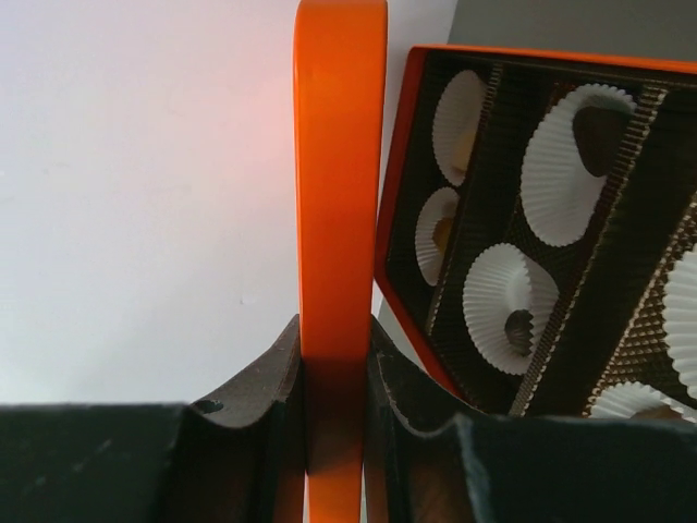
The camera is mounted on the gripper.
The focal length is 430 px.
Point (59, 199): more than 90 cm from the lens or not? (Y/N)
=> N
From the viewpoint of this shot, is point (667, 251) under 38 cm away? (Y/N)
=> Y
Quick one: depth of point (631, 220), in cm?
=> Roughly 17.6 cm from the viewpoint.
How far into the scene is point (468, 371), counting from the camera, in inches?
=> 11.1 in or so.
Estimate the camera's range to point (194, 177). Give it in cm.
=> 40.5 cm or so.
